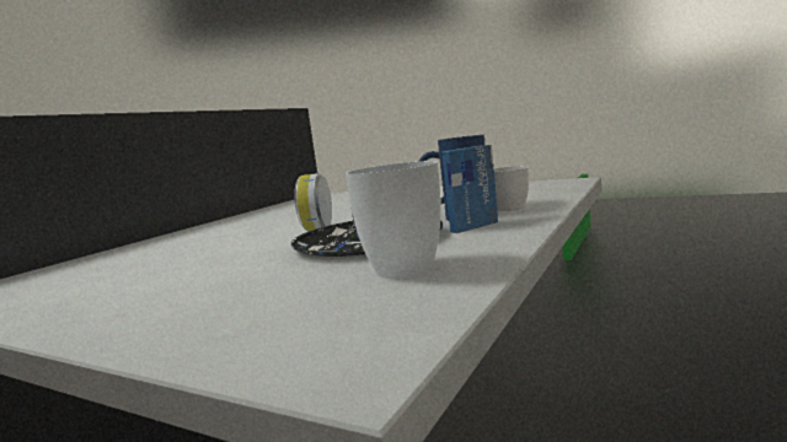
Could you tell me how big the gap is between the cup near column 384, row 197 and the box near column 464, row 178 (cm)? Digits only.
11
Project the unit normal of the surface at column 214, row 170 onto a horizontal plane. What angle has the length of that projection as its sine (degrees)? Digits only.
90
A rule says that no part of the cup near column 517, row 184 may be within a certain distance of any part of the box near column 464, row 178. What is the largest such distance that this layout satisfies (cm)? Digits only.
6
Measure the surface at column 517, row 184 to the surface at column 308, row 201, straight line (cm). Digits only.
30
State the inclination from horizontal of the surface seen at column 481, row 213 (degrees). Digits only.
90
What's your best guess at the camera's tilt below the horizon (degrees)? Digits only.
10
